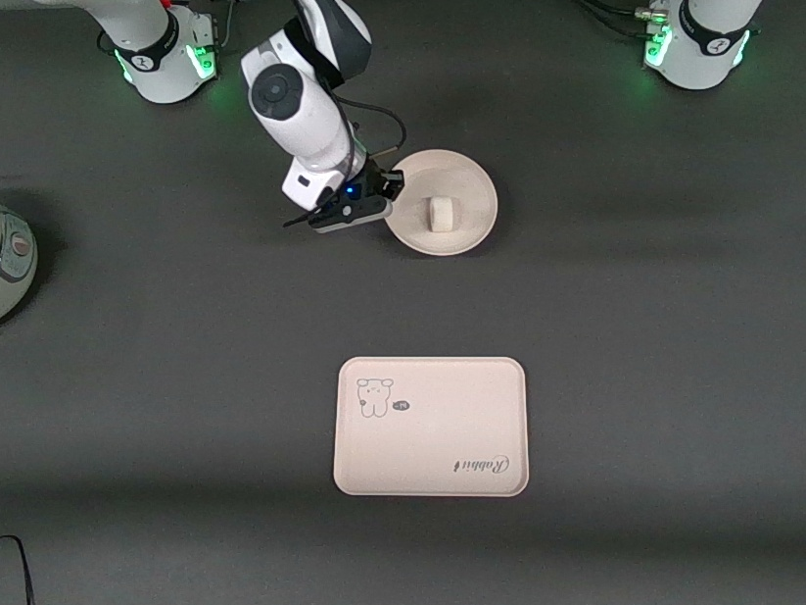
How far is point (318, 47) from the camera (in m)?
0.79
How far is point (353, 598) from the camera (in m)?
0.94
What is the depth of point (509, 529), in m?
0.97
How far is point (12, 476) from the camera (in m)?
1.03
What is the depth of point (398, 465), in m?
1.00
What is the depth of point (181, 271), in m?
1.14
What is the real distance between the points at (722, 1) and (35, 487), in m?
1.36
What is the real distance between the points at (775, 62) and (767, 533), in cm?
86.9
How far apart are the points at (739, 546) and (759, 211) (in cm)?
56.3
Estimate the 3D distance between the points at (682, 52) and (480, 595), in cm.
99.5
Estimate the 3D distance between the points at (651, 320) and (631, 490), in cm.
27.9
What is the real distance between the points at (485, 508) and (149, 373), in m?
0.60
